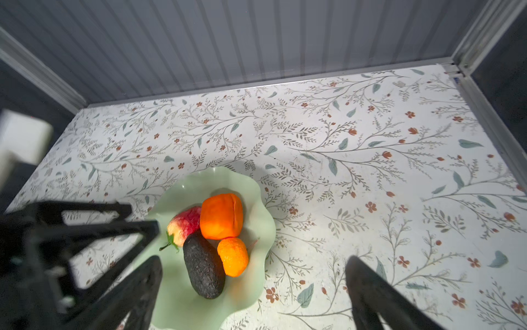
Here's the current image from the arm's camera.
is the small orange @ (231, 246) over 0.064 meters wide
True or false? false
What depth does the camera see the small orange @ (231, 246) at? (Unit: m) Roughly 0.276 meters from the viewpoint.
